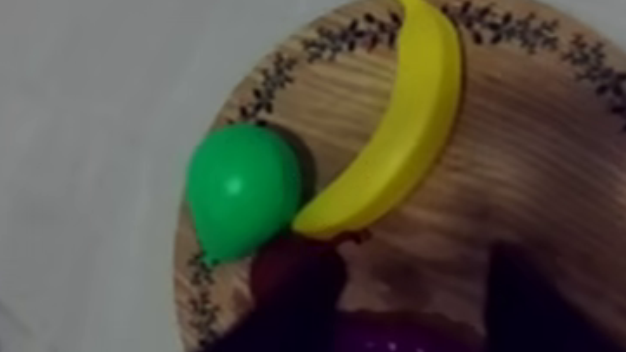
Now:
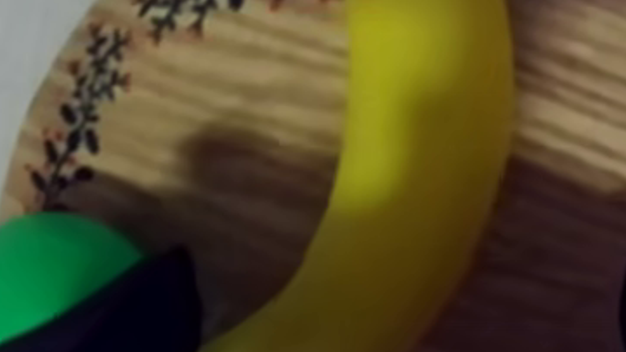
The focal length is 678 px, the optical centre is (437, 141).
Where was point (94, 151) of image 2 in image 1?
[269, 112]
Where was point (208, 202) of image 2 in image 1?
[324, 138]
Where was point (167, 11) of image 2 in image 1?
[318, 49]
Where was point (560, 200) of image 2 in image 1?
[483, 138]
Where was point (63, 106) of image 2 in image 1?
[255, 90]
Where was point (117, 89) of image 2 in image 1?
[286, 83]
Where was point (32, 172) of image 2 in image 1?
[229, 121]
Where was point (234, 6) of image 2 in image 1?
[350, 49]
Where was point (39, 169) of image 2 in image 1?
[234, 119]
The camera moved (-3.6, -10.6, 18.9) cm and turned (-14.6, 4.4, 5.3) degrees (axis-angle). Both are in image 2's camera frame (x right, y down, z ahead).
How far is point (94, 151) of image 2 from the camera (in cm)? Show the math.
Match in image 1: (269, 112)
Lens distortion: too large to triangulate
Depth by eye ≈ 17.6 cm
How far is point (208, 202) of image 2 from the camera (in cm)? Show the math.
Match in image 1: (324, 138)
Lens distortion: too large to triangulate
Depth by eye ≈ 17.3 cm
